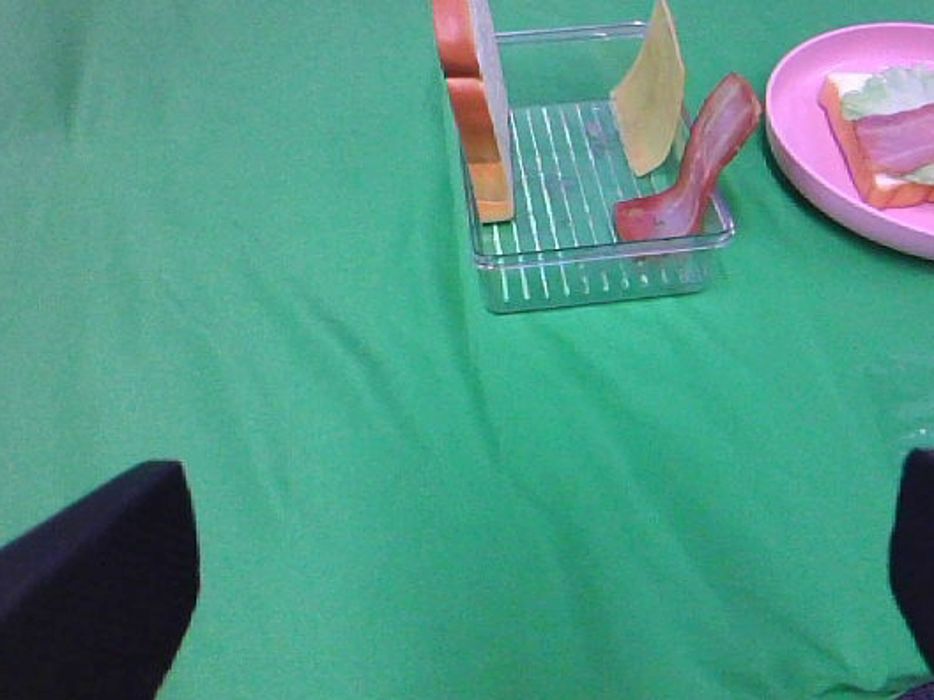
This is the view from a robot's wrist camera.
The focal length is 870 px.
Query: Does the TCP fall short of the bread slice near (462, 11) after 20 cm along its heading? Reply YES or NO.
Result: YES
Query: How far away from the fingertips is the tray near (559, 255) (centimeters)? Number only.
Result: 32
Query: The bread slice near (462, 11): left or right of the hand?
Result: left
